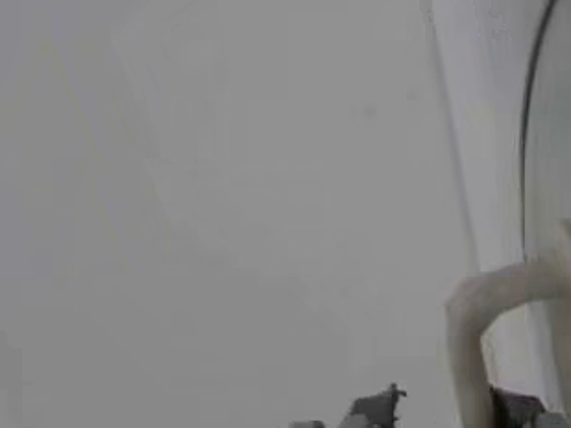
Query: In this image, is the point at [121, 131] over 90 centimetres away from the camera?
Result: no
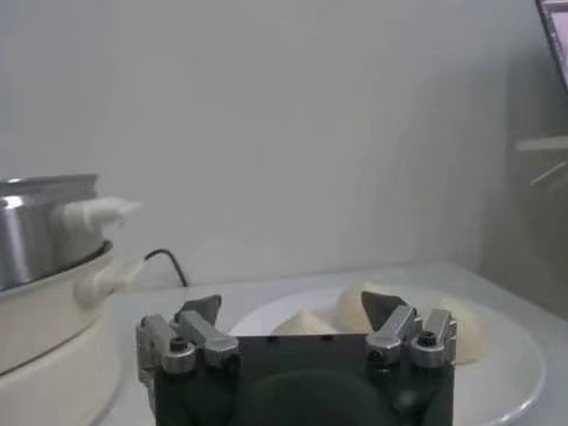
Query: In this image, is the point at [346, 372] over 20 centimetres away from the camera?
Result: no
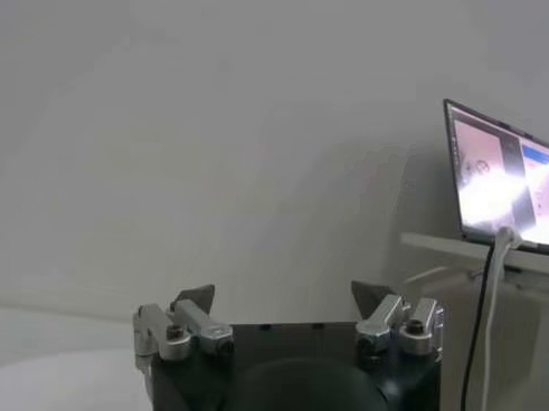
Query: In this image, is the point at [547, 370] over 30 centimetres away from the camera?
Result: yes
